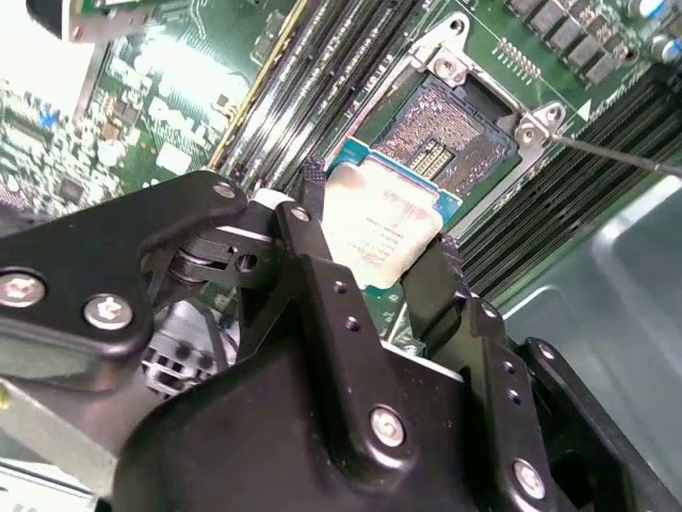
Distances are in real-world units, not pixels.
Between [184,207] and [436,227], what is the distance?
86mm

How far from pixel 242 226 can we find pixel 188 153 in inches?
4.22

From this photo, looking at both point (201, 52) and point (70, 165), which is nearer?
point (201, 52)

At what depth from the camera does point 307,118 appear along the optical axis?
0.18 meters

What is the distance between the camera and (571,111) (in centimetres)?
17.5

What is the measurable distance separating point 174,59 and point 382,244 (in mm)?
113

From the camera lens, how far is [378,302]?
23.9cm

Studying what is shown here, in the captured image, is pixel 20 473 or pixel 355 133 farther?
pixel 20 473

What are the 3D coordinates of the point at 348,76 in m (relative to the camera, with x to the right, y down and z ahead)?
(0.004, -0.071, 0.168)

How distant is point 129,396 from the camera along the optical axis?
6.2 centimetres

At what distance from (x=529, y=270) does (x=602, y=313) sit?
0.04 metres

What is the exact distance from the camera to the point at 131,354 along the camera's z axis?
60 mm

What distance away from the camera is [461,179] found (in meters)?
0.19

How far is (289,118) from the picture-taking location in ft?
0.58

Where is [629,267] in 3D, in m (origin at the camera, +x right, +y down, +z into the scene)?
(0.129, 0.006, 0.186)

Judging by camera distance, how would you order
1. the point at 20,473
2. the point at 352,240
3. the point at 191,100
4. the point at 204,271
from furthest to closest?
the point at 20,473 → the point at 191,100 → the point at 352,240 → the point at 204,271

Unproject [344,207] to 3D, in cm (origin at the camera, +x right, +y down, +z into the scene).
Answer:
(0.2, -1.5, 14.0)

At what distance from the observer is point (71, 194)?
206 mm

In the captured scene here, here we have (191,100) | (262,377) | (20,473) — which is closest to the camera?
(262,377)

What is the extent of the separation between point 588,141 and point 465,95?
0.06m

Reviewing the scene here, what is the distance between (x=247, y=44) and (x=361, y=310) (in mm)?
130

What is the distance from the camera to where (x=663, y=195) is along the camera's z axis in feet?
0.63

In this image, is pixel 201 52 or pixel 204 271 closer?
pixel 204 271
